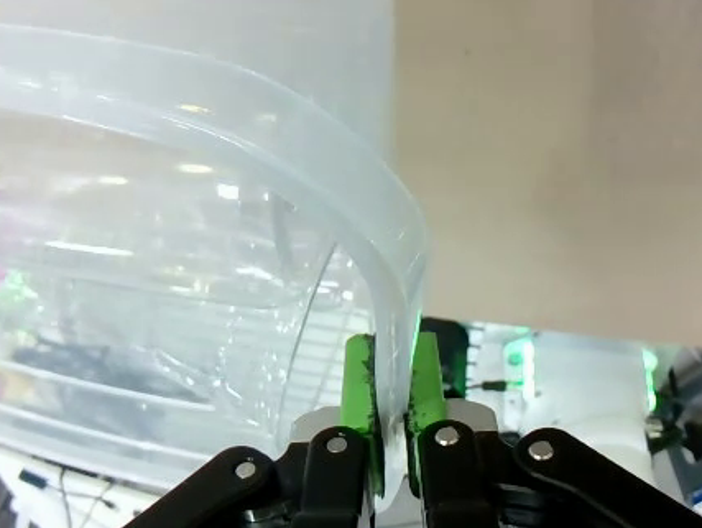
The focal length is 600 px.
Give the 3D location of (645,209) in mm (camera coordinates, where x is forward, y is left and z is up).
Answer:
(386, -207, 37)

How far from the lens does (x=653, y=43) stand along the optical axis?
315 millimetres

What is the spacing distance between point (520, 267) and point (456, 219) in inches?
2.53

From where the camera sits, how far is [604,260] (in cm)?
41.9

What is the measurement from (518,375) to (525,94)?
0.377 meters

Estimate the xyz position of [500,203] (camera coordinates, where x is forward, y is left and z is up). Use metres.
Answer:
(0.406, -0.104, 0.042)

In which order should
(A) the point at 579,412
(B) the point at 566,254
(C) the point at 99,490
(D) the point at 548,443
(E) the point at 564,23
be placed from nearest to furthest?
(D) the point at 548,443
(E) the point at 564,23
(B) the point at 566,254
(A) the point at 579,412
(C) the point at 99,490

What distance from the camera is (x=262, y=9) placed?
33.2 centimetres

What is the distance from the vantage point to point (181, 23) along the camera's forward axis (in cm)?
33.9

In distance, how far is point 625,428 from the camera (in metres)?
0.507

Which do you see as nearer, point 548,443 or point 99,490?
point 548,443

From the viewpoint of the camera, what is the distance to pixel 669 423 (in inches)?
25.71

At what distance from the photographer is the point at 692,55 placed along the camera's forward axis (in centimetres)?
31.3

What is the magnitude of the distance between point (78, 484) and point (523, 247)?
2.833 feet

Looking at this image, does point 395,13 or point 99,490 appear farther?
point 99,490

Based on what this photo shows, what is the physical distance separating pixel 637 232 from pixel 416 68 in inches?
7.81

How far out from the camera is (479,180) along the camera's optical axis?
39.6cm

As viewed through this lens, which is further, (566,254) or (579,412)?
(579,412)

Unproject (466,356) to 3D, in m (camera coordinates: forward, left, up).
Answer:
(0.662, -0.129, -0.104)

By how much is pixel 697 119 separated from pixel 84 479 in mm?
998

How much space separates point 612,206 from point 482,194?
0.093 meters

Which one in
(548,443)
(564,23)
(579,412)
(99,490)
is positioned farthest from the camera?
(99,490)

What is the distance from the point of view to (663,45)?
314 millimetres
